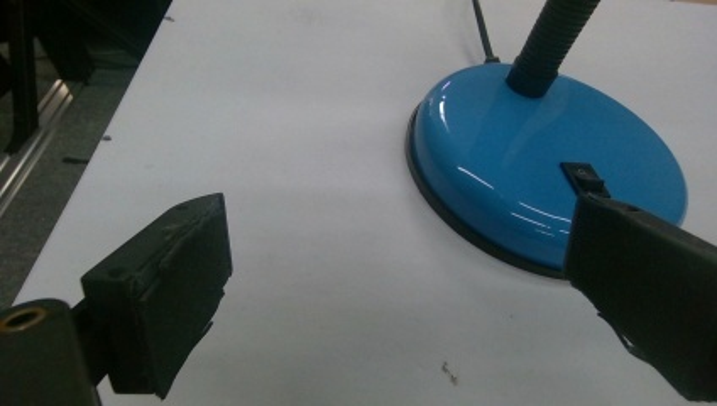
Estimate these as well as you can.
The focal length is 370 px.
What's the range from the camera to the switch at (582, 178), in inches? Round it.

6 in or so.

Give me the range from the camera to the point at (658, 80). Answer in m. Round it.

0.29 m, roughly.

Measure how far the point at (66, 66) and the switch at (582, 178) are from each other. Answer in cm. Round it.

roughly 160 cm

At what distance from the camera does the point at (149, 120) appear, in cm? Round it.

Depth: 19 cm.

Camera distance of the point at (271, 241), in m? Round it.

Looks like 0.15 m.

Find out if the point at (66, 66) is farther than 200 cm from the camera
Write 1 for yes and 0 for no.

0

